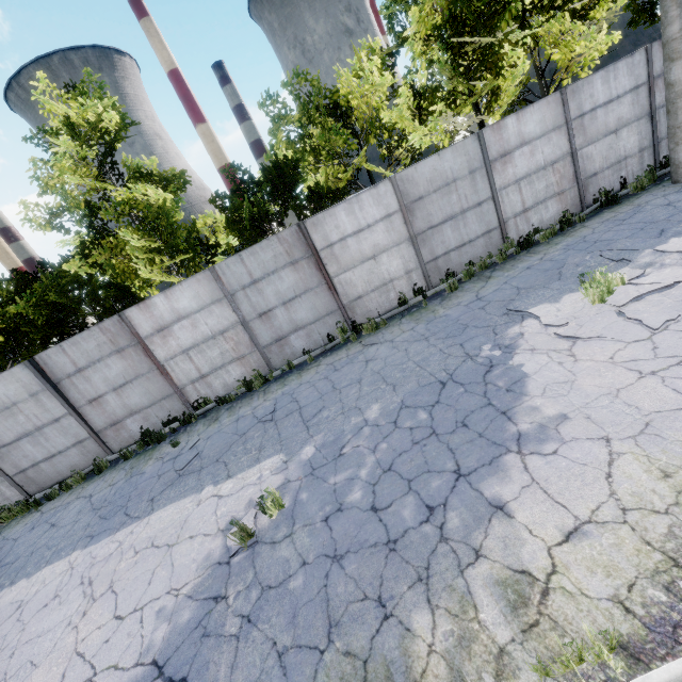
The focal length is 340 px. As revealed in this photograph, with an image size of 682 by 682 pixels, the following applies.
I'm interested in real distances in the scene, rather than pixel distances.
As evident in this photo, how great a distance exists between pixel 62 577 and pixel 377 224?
10900 millimetres

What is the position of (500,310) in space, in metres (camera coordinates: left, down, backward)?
(-3.78, -0.72, -8.09)

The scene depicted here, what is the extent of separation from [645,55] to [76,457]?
21.3 m

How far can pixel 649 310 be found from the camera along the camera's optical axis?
5.83m

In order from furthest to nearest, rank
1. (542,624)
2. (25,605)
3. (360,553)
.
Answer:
(25,605)
(360,553)
(542,624)

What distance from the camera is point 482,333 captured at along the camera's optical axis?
7574mm

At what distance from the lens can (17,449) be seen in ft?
33.9

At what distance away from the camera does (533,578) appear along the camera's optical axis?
3.29m

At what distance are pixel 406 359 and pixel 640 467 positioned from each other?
4.73 m

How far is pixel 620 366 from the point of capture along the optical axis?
506 cm

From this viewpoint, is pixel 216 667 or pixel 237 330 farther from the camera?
pixel 237 330

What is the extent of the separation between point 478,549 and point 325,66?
84.2m

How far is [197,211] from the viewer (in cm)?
6894

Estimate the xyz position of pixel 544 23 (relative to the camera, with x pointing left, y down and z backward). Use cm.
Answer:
(-884, -1381, -1485)

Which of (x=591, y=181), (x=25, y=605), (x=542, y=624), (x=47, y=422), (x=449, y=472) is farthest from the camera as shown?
(x=591, y=181)

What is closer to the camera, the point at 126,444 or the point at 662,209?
the point at 662,209

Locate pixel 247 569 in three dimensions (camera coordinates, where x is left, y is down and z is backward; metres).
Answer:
(1.32, 3.24, -4.84)

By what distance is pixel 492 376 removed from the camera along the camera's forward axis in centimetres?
613

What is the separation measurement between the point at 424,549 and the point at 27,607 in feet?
24.6

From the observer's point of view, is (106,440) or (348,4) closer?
(106,440)

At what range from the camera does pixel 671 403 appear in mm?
4211

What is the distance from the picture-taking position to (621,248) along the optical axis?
8.02 metres

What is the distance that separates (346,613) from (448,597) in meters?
1.14
